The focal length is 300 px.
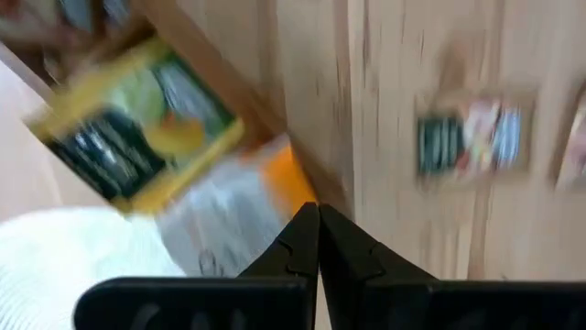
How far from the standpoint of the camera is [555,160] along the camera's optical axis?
20.3 centimetres

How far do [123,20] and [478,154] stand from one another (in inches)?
9.80

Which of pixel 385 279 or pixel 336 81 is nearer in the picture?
pixel 385 279

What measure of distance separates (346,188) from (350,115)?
0.052 metres

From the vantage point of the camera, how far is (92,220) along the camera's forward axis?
0.748 ft

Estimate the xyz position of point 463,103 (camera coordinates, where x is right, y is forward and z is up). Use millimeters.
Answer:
(113, 196, 43)

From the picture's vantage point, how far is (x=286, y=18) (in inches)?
7.30

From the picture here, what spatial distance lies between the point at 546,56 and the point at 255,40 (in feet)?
0.610

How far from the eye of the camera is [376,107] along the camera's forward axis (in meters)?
0.199

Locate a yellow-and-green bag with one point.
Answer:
[137, 128]

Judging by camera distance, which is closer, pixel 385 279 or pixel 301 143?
pixel 385 279

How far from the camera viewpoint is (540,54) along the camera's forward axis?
18.6cm

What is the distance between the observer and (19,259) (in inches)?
9.44

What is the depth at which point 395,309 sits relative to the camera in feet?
0.152

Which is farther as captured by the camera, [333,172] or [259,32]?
[333,172]

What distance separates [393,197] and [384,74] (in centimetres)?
8.7

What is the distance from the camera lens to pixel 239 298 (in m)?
0.035

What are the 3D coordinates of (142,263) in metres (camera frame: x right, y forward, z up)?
(-0.123, 0.238, -0.077)
